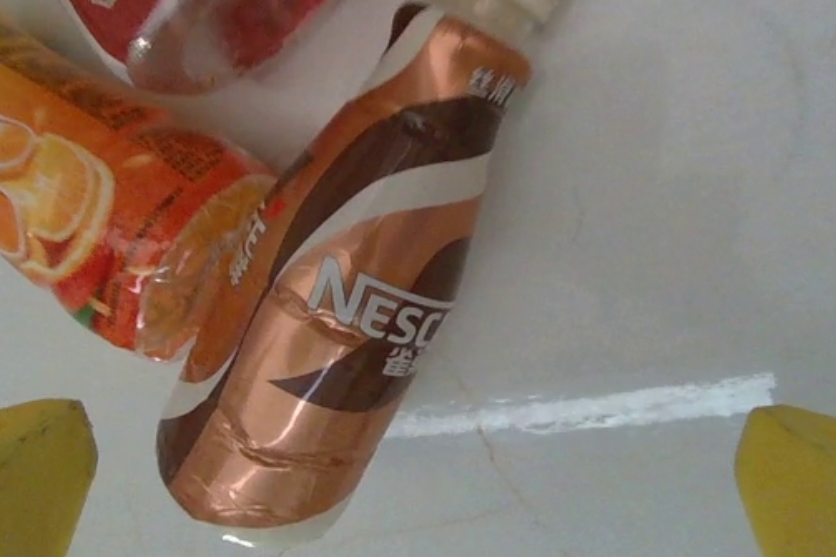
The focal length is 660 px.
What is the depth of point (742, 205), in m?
0.169
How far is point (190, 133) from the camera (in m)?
0.173
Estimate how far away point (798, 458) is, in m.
0.081
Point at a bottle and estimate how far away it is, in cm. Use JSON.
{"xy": [336, 293], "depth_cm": 14.7}
